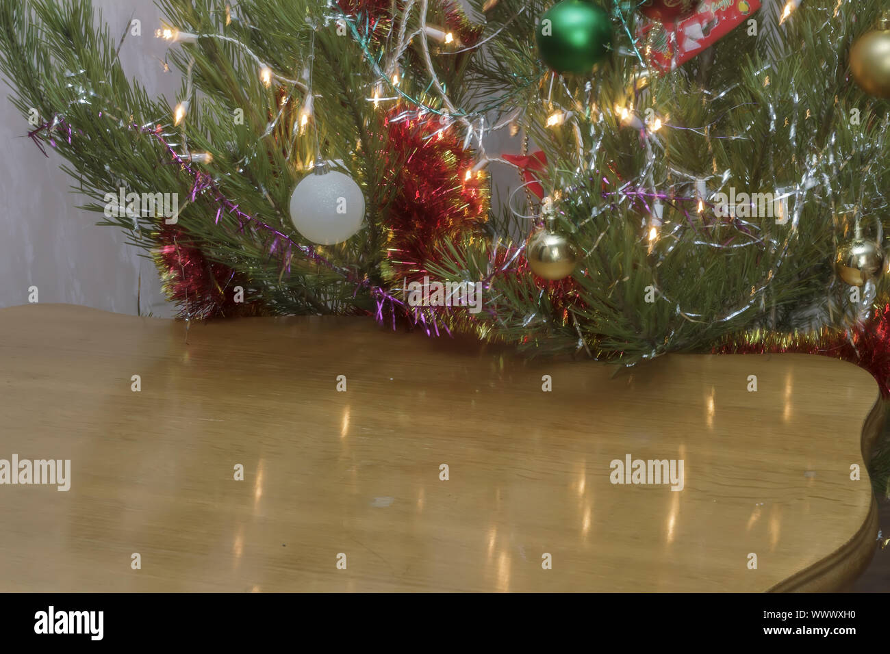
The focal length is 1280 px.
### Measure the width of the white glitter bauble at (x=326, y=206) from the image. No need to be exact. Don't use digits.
Six centimetres.

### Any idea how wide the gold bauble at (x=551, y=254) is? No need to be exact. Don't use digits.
Four centimetres.

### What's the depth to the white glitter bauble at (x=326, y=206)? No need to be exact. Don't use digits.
Ninety-nine centimetres.

